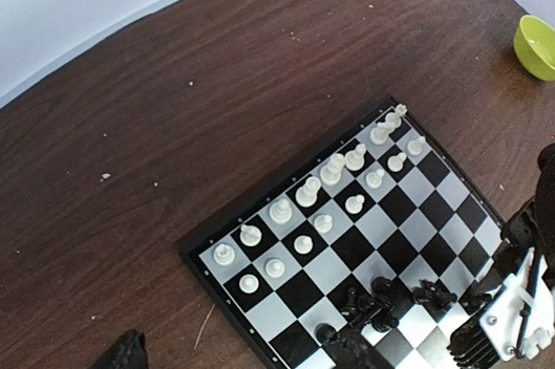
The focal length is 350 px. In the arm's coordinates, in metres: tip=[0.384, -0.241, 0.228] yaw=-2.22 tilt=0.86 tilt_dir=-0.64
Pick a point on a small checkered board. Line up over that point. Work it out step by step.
Small checkered board: at (423, 225)
Where the gripper would land: (243, 330)
Offset right in the picture ≈ 0.174 m
Offset up in the picture ≈ 0.088 m
Picture right, in the arm's axes = (cos(yaw), sin(yaw)) = (cos(-2.22), sin(-2.22)) = (-0.605, -0.797)
Picture up, in the arm's axes = (-sin(yaw), cos(yaw)) = (0.797, -0.605)
Move = offset right × picture right + offset up × picture up = 0.174 × (-0.605, -0.797) + 0.088 × (0.797, -0.605) = (-0.035, -0.192) m
Goal = tip + move = (0.384, -0.241) + (-0.035, -0.192) = (0.349, -0.433) m
Length of the move = √((-0.035)² + (-0.192)²) = 0.195 m
Already lined up (within 0.02 m)? 0.195 ≥ 0.02, so no
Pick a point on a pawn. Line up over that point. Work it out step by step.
Pawn: at (395, 163)
Where the gripper would land: (243, 330)
Offset right in the picture ≈ 0.150 m
Offset up in the picture ≈ 0.151 m
Picture right, in the arm's axes = (cos(yaw), sin(yaw)) = (cos(-2.22), sin(-2.22)) = (-0.605, -0.797)
Picture up, in the arm's axes = (-sin(yaw), cos(yaw)) = (0.797, -0.605)
Move = offset right × picture right + offset up × picture up = 0.150 × (-0.605, -0.797) + 0.151 × (0.797, -0.605) = (0.030, -0.211) m
Goal = tip + move = (0.384, -0.241) + (0.030, -0.211) = (0.414, -0.452) m
Length of the move = √(0.030² + (-0.211)²) = 0.213 m
Already lined up (within 0.02 m)? 0.213 ≥ 0.02, so no
